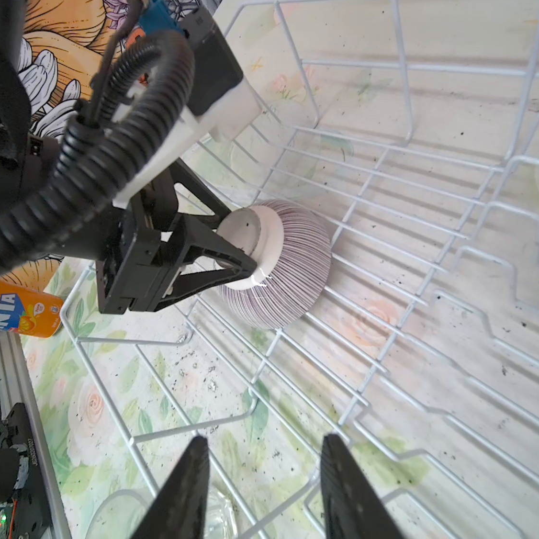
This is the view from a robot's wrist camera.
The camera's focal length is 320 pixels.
lateral delta fingertips to the ribbed grey bowl at (277, 302)
Give it in cm. Use a full sentence. Answer: Taken left-right from the claw, the ribbed grey bowl at (277, 302) is located 1.4cm to the right.
